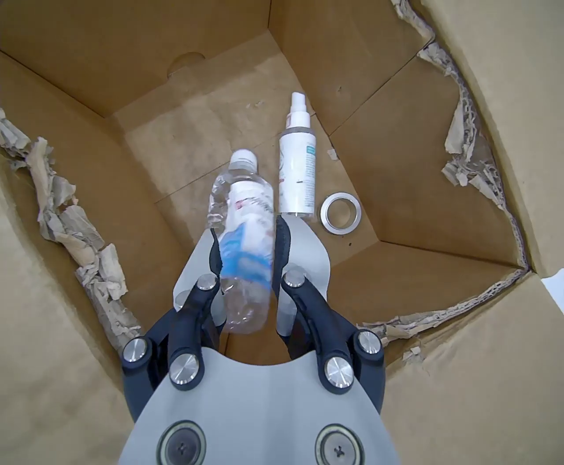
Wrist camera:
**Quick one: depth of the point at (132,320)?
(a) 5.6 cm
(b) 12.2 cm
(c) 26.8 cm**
(b) 12.2 cm

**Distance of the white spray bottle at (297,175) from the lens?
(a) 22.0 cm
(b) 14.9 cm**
(a) 22.0 cm

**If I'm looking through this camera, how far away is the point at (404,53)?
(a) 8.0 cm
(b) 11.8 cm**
(b) 11.8 cm

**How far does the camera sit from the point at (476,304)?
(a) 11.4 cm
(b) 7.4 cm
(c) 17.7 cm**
(a) 11.4 cm

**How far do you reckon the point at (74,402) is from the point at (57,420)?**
1.6 cm.

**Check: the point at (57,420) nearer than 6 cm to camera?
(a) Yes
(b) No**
(b) No

